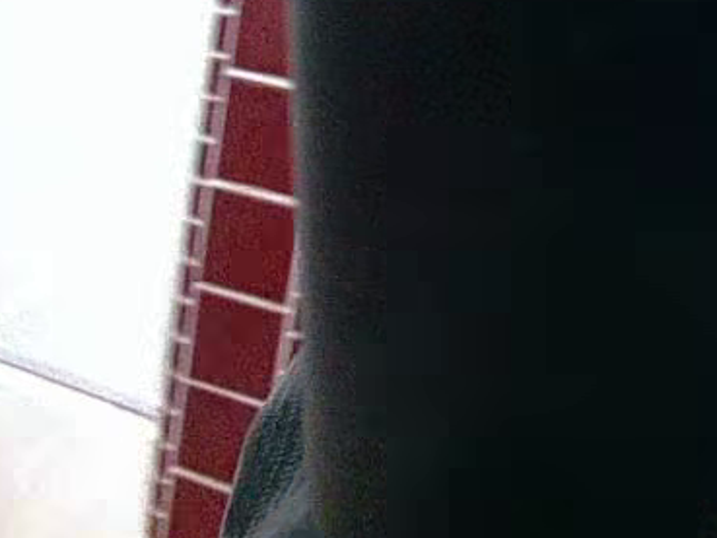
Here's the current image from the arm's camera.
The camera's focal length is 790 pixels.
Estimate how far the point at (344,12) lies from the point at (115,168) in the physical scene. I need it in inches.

11.3 inches

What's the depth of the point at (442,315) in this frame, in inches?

2.8 inches

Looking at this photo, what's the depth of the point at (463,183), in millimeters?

66 millimeters

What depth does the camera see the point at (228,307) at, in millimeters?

322 millimeters

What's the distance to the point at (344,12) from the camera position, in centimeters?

6.5 centimeters

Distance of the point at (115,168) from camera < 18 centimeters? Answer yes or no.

no

